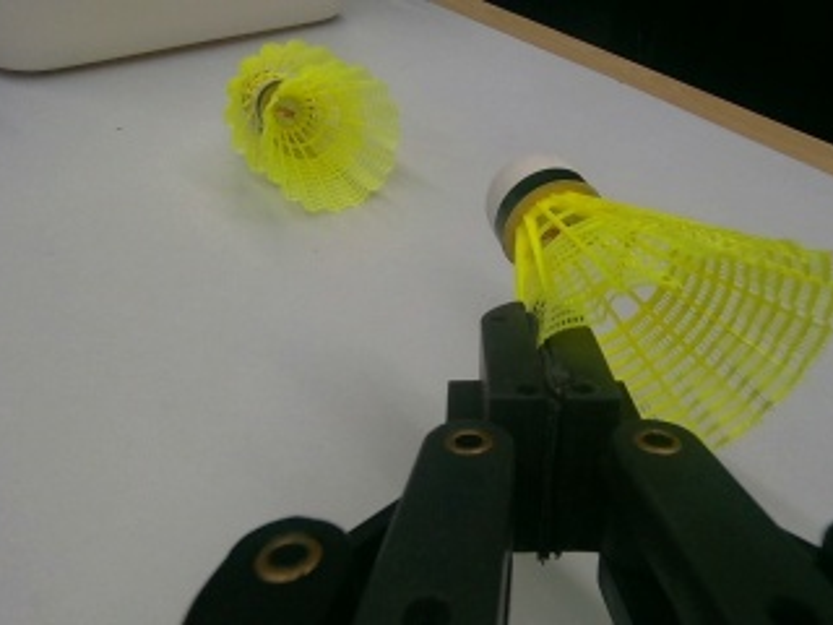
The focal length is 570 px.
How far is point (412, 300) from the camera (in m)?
0.227
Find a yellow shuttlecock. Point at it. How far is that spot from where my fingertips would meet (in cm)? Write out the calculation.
Where the fingertips would meet: at (525, 345), depth: about 11.2 cm
Yellow shuttlecock: at (311, 113), depth: about 26.3 cm
Ahead = object depth - fingertip depth = 26.3 - 11.2 = 15.1 cm
Right of the fingertips: about -8.8 cm
Down from the fingertips: about -9.9 cm
Distance = sqrt(ahead^2 + right^2 + down^2) = sqrt(15.1^2 + (-8.8)^2 + (-9.9)^2) = 20.1 cm
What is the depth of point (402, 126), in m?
0.327
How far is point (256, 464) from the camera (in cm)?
17.0
